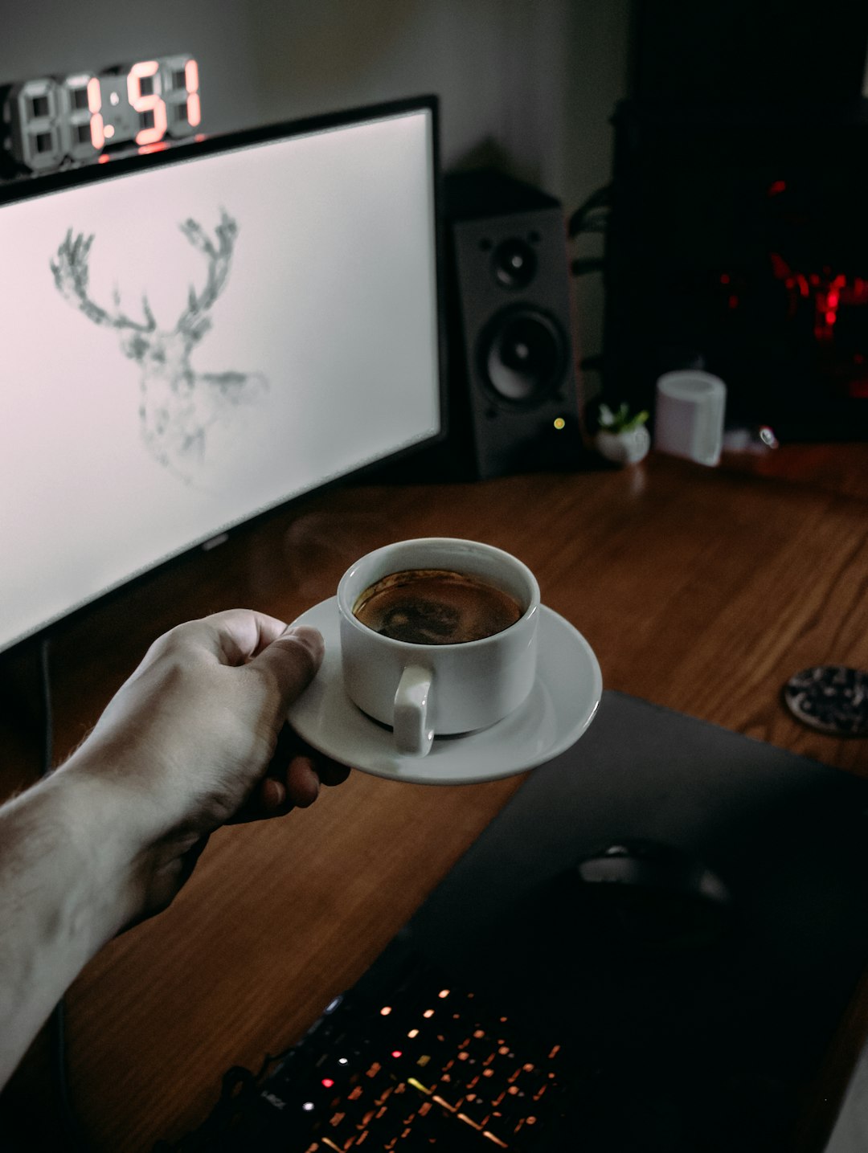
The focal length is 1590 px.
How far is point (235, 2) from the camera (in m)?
1.14
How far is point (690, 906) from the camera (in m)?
0.85
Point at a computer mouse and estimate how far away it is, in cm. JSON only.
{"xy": [649, 897], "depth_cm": 84.7}
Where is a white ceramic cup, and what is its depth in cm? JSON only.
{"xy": [440, 668], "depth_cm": 74.1}
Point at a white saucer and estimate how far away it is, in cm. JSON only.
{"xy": [464, 752], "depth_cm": 76.5}
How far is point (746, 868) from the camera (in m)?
0.88
